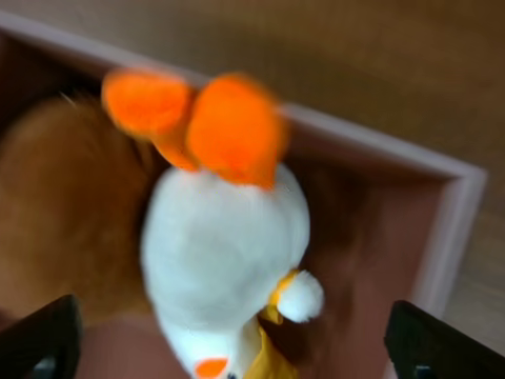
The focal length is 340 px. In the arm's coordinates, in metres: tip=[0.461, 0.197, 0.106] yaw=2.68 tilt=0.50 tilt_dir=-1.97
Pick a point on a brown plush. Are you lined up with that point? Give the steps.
Brown plush: pixel (52, 233)
Spot straight below the gripper: (243, 283)
Error right in the image ≈ -0.076 m
Error up in the image ≈ 0.019 m
Image right, in the arm's axes = (cos(yaw), sin(yaw)) = (cos(2.68), sin(2.68)) = (-0.895, 0.445)
Image up, in the arm's axes = (-sin(yaw), cos(yaw)) = (-0.445, -0.895)
Move = error right × image right + error up × image up = -0.076 × (-0.895, 0.445) + 0.019 × (-0.445, -0.895) = (0.060, -0.051) m
New position = tip + move = (0.461, 0.197) + (0.060, -0.051) = (0.521, 0.146) m
Length of the move = √(0.060² + (-0.051)²) = 0.079 m
Lined up (within 0.02 m)? 0.079 ≥ 0.02, so no
